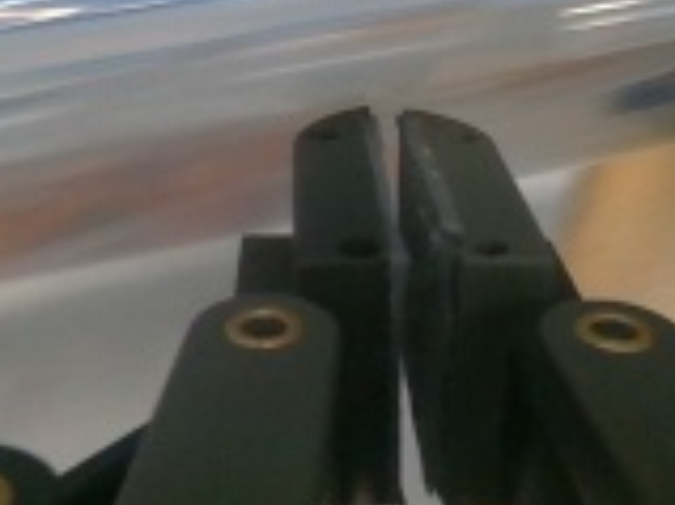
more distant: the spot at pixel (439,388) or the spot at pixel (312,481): The spot at pixel (439,388)
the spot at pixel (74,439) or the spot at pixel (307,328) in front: The spot at pixel (307,328)
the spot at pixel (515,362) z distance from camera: 3 in
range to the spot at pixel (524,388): 3 in
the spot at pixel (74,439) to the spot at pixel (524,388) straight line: 4 in
